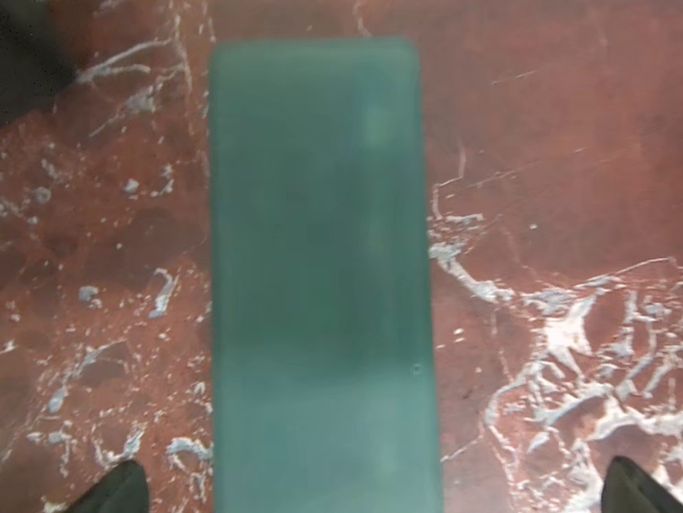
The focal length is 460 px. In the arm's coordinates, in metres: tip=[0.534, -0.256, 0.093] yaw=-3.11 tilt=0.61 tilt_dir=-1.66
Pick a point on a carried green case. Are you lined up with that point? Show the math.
Carried green case: pixel (326, 402)
Where the gripper would land if it went straight down: (361, 414)
Offset right in the picture ≈ -0.011 m
Offset up in the picture ≈ 0.003 m
Picture right, in the arm's axes = (cos(yaw), sin(yaw)) = (cos(-3.11), sin(-3.11)) = (-1.000, -0.032)
Picture up, in the arm's axes = (-sin(yaw), cos(yaw)) = (0.032, -1.000)
Move = offset right × picture right + offset up × picture up = -0.011 × (-1.000, -0.032) + 0.003 × (0.032, -1.000) = (0.011, -0.003) m
Target = tip + move = (0.534, -0.256) + (0.011, -0.003) = (0.545, -0.259) m
Distance to move = √(0.011² + (-0.003)²) = 0.011 m
Lined up (within 0.02 m)? 0.011 < 0.02, so yes
